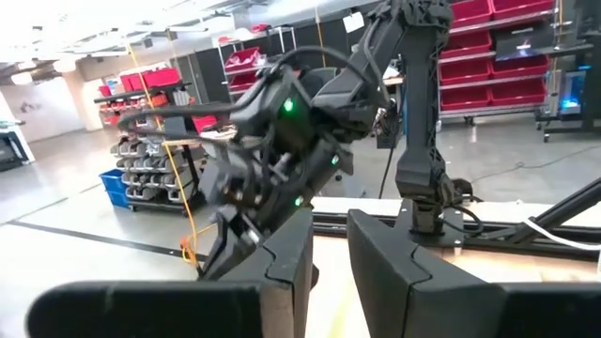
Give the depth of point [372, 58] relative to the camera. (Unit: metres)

0.38 meters

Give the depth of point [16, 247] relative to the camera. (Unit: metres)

2.93 meters

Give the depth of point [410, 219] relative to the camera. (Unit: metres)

0.62 meters

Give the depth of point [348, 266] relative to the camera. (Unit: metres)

0.56 meters

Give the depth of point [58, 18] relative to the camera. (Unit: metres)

4.38 meters

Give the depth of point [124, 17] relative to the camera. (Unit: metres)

4.67 meters

